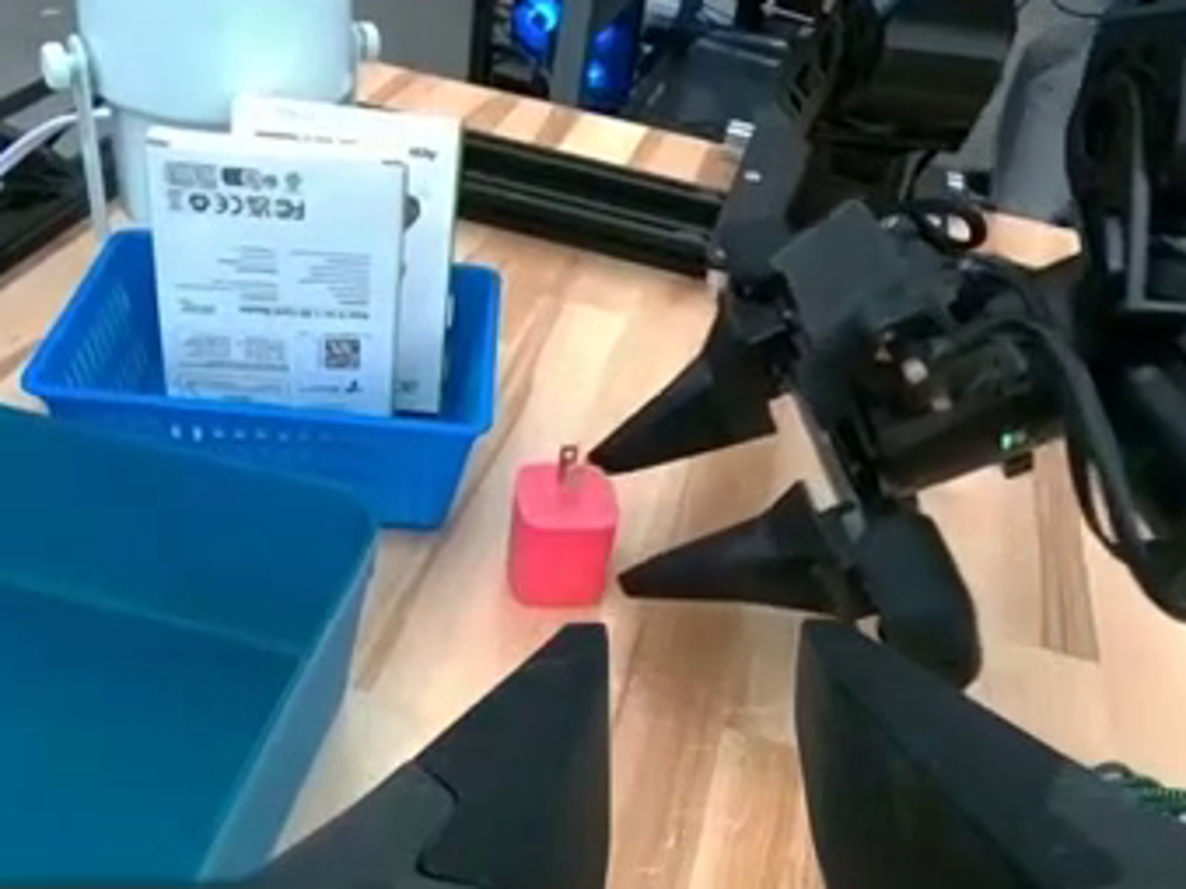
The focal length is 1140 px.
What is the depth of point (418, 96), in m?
0.74
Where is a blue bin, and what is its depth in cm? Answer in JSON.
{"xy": [390, 460], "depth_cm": 39.2}
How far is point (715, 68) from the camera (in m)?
2.69
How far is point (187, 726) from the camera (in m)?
0.34
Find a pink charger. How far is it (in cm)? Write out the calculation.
Location: (561, 495)
Opposite edges: (556, 608), (571, 447)
Size in pixels = sqrt((571 - 556)^2 + (608 - 447)^2) = 162 px
True size: about 5.7 cm
Depth = focal length * true size / size in pixels = 1140 * 5.7 / 162 = 40.1 cm
